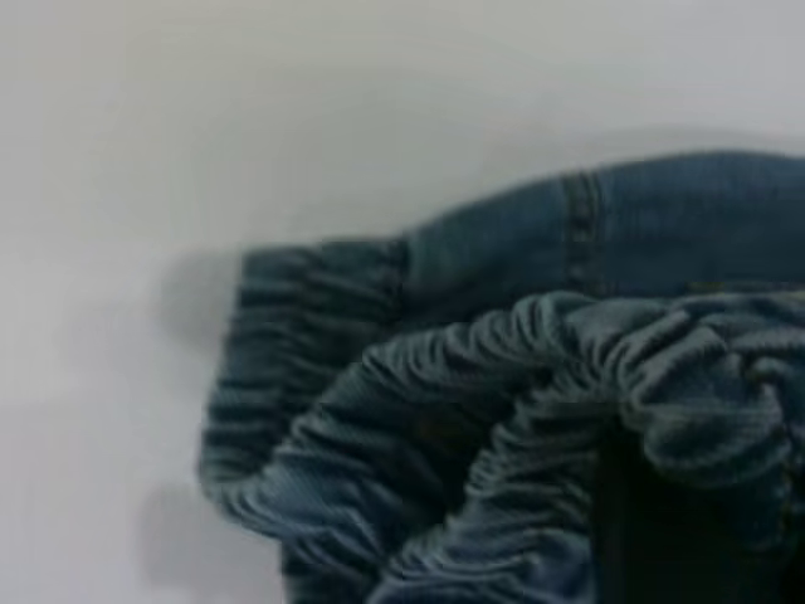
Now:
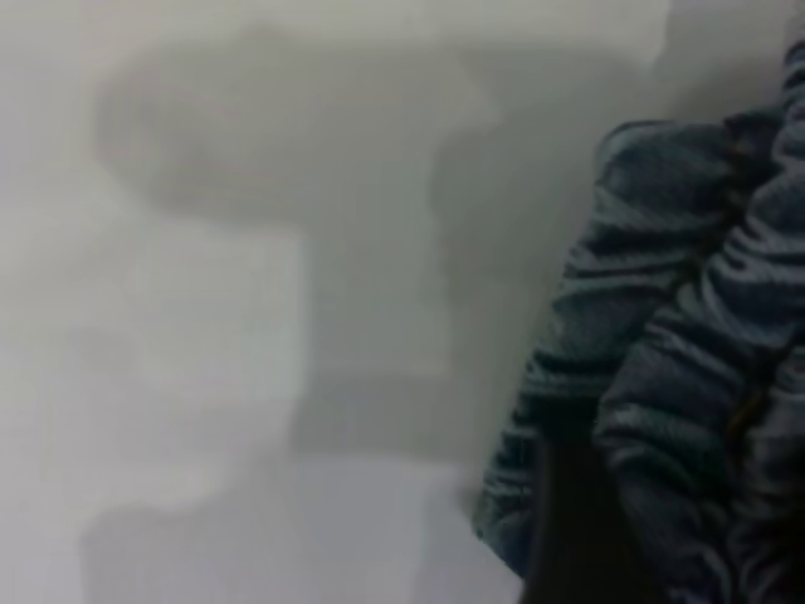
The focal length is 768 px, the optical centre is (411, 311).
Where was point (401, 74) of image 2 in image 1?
[184, 240]
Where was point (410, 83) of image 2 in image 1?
[189, 245]
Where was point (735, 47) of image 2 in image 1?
[389, 218]
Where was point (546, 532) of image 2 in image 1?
on the gripper
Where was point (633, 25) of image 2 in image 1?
[324, 208]
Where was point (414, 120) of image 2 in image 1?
[192, 265]
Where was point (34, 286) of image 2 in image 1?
out of view
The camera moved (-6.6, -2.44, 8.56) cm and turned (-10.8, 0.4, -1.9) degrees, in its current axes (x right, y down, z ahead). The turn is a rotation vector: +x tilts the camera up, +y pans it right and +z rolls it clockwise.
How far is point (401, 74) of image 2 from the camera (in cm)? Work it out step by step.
In image 1: (184, 240)
Lens distortion: small
With the camera's turn undone = (184, 240) rotated by (10.8, -0.4, 1.9) degrees = (175, 81)
Parallax in x = 175 − 401 = -226 px
Pixels from centre = 175 − 411 = -236 px
Depth = (focal length × move right − pixels from centre × move ahead) ÷ parallax = (768 × (-6.6) − (-236) × 8.56) ÷ (-226) = (-5068.8 − (-2020.16)) ÷ (-226) = -3048.64 ÷ (-226) = 13.5 cm
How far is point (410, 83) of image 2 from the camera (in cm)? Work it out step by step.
In image 1: (189, 245)
Lens distortion: small
With the camera's turn undone = (189, 245) rotated by (10.8, -0.4, 1.9) degrees = (180, 87)
Parallax in x = 180 − 410 = -230 px
Pixels from centre = 180 − 411 = -231 px
Depth = (focal length × move right − pixels from centre × move ahead) ÷ parallax = (768 × (-6.6) − (-231) × 8.56) ÷ (-230) = (-5068.8 − (-1977.36)) ÷ (-230) = -3091.44 ÷ (-230) = 13.4 cm
